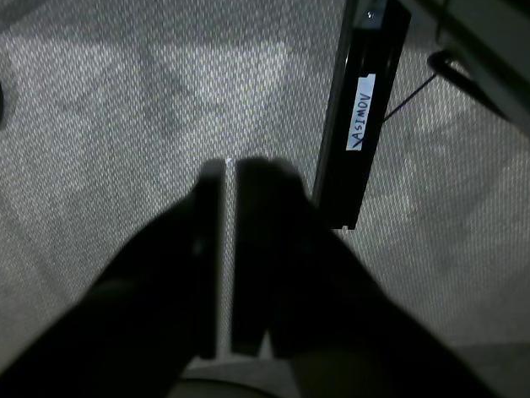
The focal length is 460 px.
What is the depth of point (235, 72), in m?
0.541
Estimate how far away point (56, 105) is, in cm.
58.3
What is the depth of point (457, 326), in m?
0.835
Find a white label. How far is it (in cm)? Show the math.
Location: (364, 109)
Opposite edges: (353, 151), (368, 73)
Size in pixels = sqrt((368 - 353)^2 + (151 - 73)^2) = 79 px
Physical size ≈ 9.9 cm
Distance = focal length * physical size / size in pixels = 460 * 9.9 / 79 = 57.6 cm
